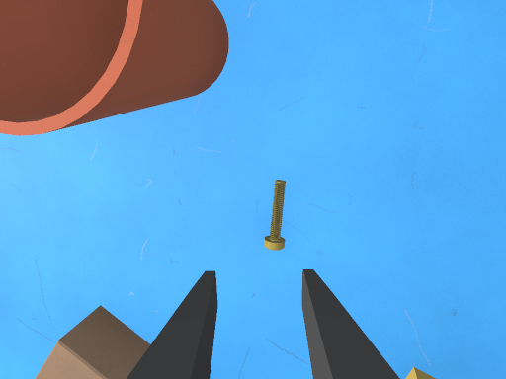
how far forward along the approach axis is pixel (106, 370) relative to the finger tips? 40 mm
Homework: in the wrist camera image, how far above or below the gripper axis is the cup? up: 66 mm
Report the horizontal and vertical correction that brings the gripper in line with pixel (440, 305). right: 81 mm and down: 41 mm
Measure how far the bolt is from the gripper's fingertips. 59 mm
